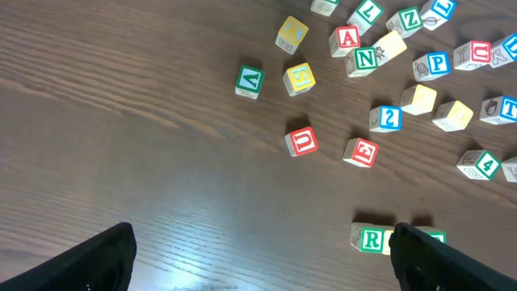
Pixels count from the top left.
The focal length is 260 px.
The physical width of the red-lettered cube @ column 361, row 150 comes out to 3.7 centimeters.
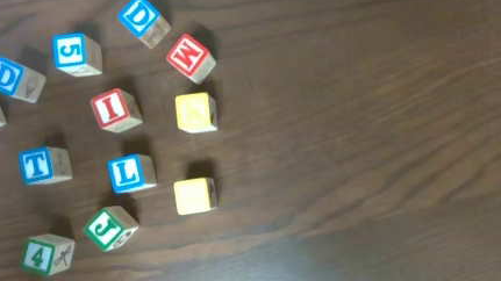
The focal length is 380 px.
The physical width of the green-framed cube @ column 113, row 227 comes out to 3.8 centimeters.
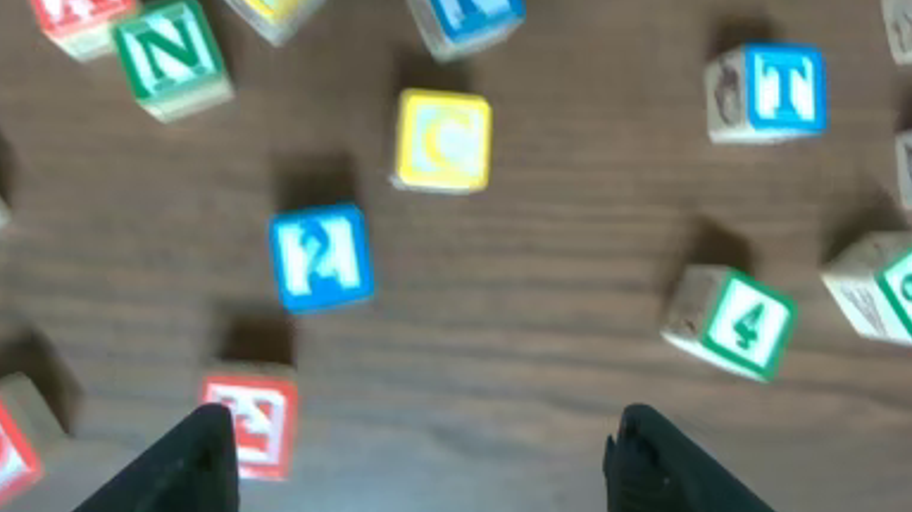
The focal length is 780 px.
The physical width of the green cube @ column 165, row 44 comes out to 3.0 centimeters.
